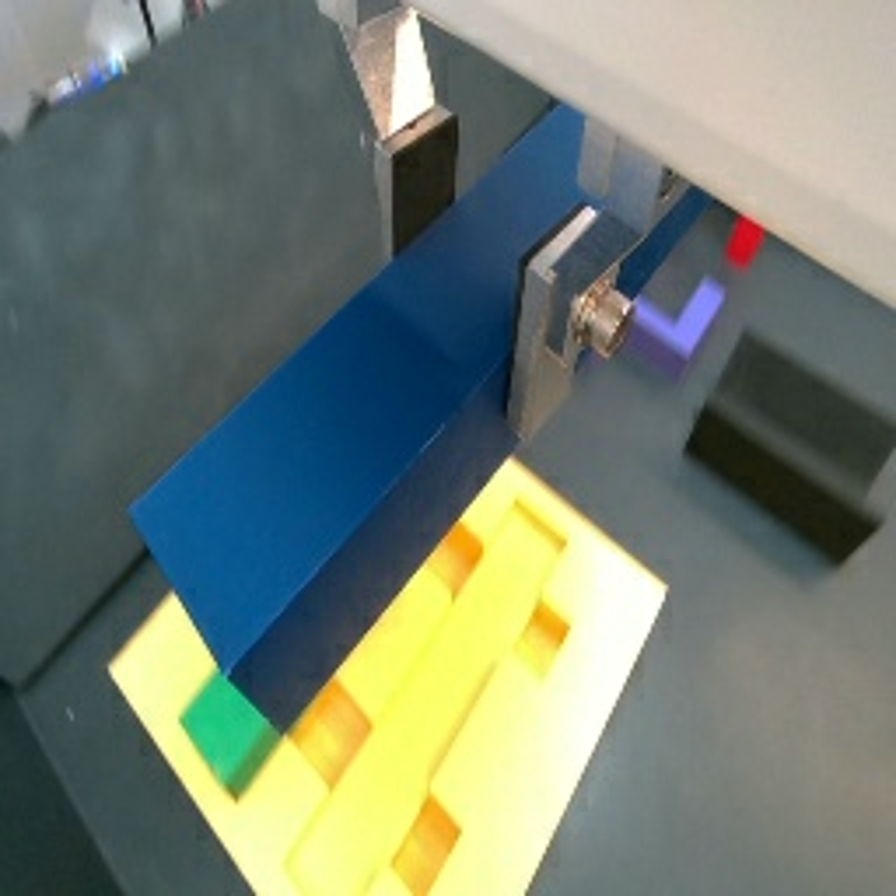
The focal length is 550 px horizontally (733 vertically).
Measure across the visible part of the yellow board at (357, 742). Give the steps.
Real span ≈ 26.0 cm
Edges: (197, 807), (654, 622)
Apparent span = √((654 - 197)² + (807 - 622)²) = 493 px
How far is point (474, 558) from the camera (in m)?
0.358
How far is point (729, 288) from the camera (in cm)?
49.8
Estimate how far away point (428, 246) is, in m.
0.156
